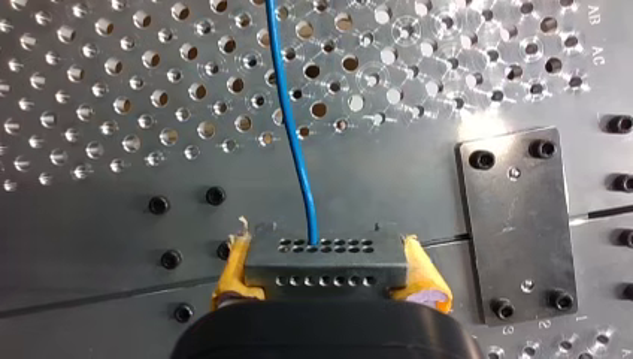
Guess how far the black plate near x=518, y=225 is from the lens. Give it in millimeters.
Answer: 234 mm
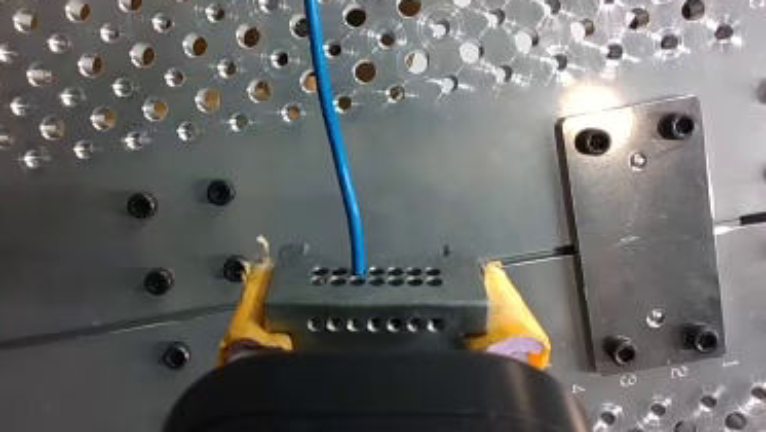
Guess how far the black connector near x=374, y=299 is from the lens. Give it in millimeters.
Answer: 111 mm
